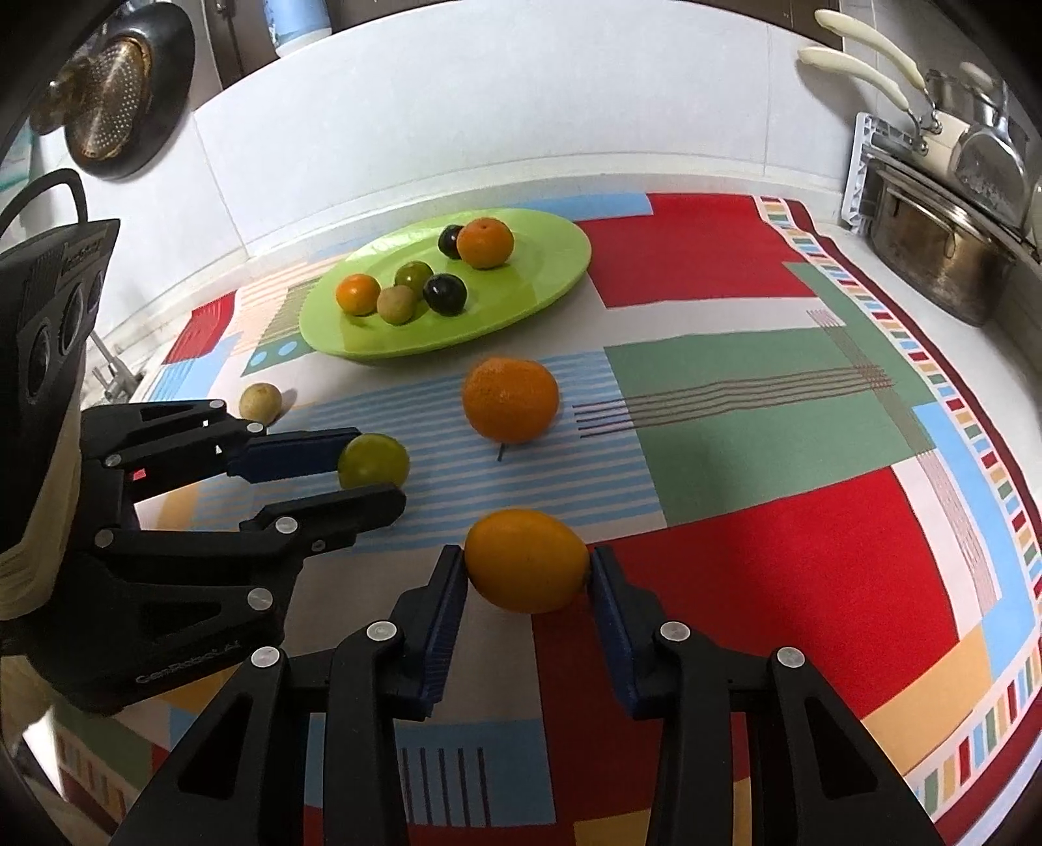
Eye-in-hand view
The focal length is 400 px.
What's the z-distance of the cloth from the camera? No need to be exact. 7 inches
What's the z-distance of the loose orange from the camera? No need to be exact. 6 inches
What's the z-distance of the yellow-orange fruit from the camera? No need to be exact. 4 inches
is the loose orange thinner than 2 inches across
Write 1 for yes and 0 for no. 1
